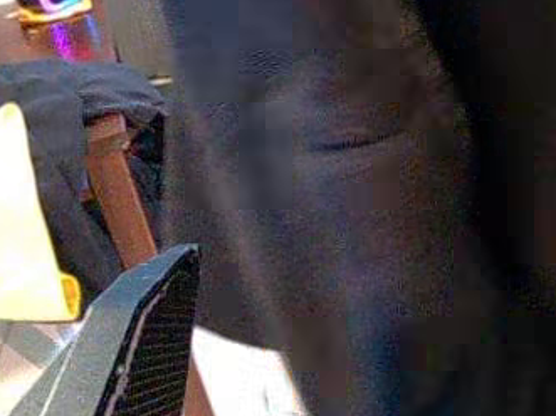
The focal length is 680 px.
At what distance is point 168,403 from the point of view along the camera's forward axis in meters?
0.097

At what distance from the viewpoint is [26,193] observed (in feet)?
2.258

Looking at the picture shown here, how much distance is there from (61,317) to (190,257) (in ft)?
2.169

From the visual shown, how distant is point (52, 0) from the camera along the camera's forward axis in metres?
1.057

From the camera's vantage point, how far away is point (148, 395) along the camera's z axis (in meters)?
0.089

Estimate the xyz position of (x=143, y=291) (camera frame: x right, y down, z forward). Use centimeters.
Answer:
(-1.8, 1.1, 9.5)

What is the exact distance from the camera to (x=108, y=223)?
0.773 metres

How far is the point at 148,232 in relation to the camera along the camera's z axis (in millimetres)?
804

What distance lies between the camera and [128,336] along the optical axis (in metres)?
0.086

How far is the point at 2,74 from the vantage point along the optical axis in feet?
2.563

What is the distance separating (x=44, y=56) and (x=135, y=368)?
923mm

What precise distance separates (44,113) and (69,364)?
687 mm

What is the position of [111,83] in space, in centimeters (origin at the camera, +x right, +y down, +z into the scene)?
(-19.0, -14.6, 79.2)

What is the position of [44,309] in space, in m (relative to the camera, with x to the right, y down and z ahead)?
(-0.236, 0.102, 0.716)

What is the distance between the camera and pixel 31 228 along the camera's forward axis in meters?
0.695
